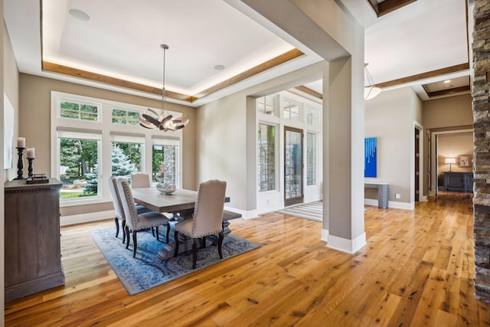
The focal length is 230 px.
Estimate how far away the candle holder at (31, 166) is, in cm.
267.2
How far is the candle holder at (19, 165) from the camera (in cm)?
267.5
